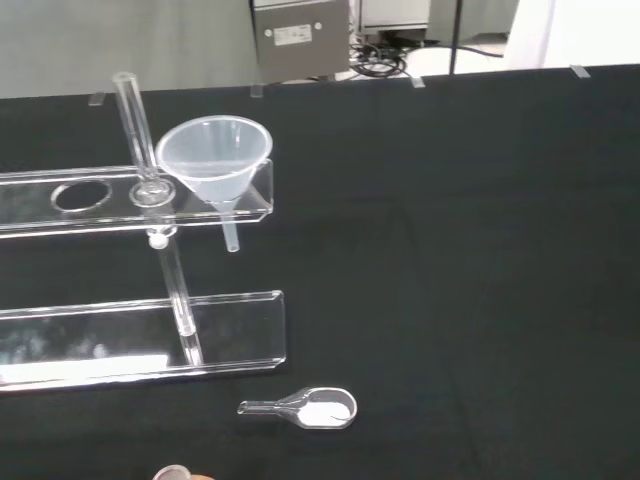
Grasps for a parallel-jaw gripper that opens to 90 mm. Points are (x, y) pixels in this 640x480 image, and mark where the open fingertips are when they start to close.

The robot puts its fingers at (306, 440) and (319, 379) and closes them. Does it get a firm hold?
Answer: Yes

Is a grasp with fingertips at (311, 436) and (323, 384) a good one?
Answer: Yes

